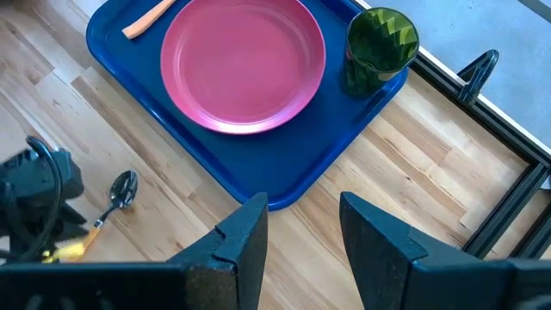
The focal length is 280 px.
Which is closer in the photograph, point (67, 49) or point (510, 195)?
point (510, 195)

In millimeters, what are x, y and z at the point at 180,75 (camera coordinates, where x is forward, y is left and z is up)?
(438, 158, 127)

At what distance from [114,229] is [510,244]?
0.587 meters

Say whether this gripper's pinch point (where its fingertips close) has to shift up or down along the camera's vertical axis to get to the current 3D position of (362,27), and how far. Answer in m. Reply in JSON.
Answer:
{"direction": "up", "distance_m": 0.185}

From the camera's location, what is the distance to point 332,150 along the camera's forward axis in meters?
0.418

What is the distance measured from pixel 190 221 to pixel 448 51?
1509 mm

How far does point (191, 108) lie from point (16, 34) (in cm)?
35.5

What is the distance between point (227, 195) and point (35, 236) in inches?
8.93

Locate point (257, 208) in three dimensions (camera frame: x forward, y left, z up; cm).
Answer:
(8.8, 0.7, -1.6)

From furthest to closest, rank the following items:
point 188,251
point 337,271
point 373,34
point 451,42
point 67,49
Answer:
point 451,42
point 67,49
point 337,271
point 373,34
point 188,251

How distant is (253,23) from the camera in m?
0.460

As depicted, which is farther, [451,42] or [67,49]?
[451,42]

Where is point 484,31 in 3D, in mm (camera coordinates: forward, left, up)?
(1410, -1034, 634)

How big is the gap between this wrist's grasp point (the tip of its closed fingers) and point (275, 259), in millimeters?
328

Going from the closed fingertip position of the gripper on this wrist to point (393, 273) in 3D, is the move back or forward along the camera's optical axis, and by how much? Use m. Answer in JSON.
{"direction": "back", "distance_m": 0.042}

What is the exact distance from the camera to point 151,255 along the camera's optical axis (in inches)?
16.17

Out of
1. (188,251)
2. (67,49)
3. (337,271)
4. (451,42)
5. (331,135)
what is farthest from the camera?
(451,42)

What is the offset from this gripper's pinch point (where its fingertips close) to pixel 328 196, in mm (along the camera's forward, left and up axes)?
(316, -62, -43)

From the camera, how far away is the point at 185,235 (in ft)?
1.364

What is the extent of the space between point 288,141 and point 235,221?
1.195ft

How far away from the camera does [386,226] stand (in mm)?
76

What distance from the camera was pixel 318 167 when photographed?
412mm

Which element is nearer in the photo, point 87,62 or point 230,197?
point 230,197

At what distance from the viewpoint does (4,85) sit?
0.462 metres

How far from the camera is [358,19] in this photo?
35.1 cm

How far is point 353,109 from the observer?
446 millimetres

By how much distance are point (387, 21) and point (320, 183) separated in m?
0.239
